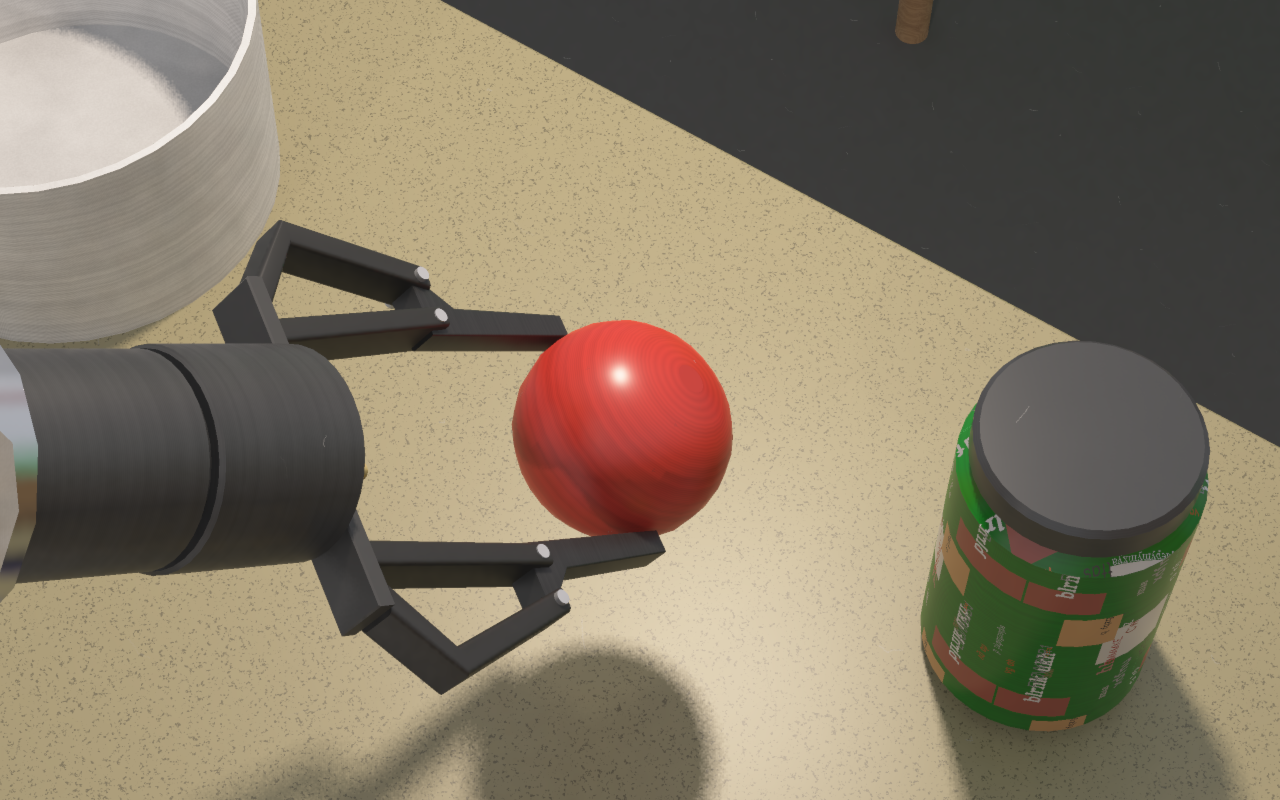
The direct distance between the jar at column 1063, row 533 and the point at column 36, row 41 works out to 51.0 centimetres.
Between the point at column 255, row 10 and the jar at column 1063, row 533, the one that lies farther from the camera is the point at column 255, row 10.
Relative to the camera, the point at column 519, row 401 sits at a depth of 74.2 centimetres.
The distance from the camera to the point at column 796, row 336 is 91.8 centimetres.
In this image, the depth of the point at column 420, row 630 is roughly 64.0 centimetres.
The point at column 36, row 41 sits 99.6 centimetres from the camera.
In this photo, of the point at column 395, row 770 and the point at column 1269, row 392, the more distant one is the point at column 1269, row 392.
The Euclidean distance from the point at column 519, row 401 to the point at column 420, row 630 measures 12.1 centimetres.
